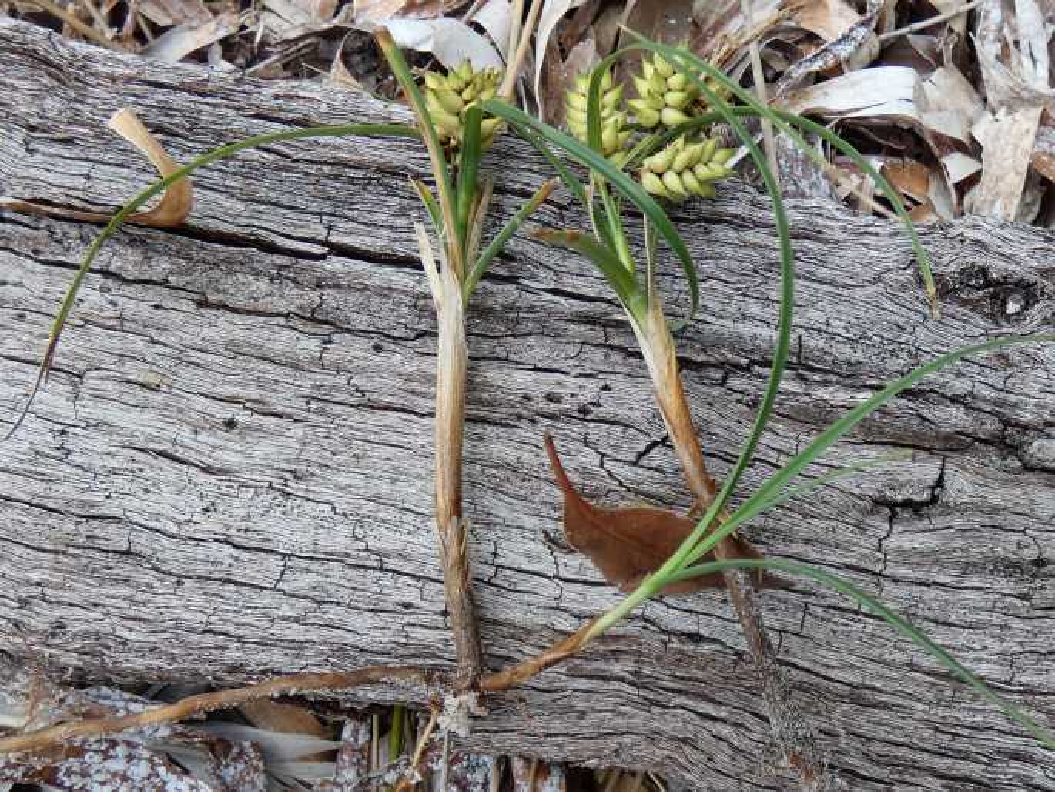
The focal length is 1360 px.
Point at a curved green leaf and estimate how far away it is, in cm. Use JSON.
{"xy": [889, 620], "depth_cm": 27.3}
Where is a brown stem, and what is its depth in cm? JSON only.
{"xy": [736, 583], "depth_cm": 31.2}
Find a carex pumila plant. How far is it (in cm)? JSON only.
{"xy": [448, 281], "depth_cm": 31.1}
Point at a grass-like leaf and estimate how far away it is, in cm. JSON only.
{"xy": [840, 432], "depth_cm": 28.0}
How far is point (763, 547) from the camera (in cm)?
32.1
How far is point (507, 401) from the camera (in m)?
0.326
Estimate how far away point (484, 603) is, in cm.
32.8
